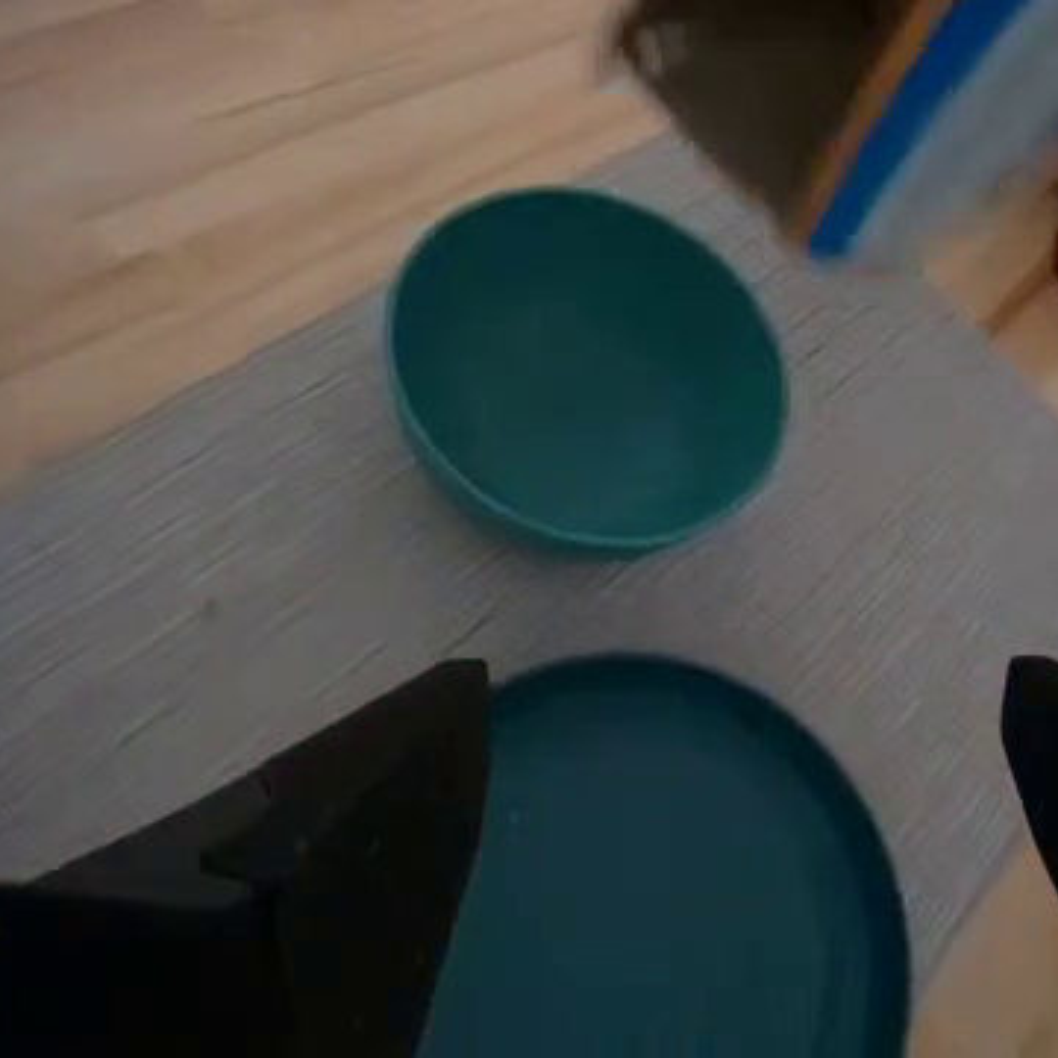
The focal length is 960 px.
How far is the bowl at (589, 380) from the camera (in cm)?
35.4
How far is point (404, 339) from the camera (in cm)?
33.2
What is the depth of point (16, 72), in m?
0.374
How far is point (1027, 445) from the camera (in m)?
0.511
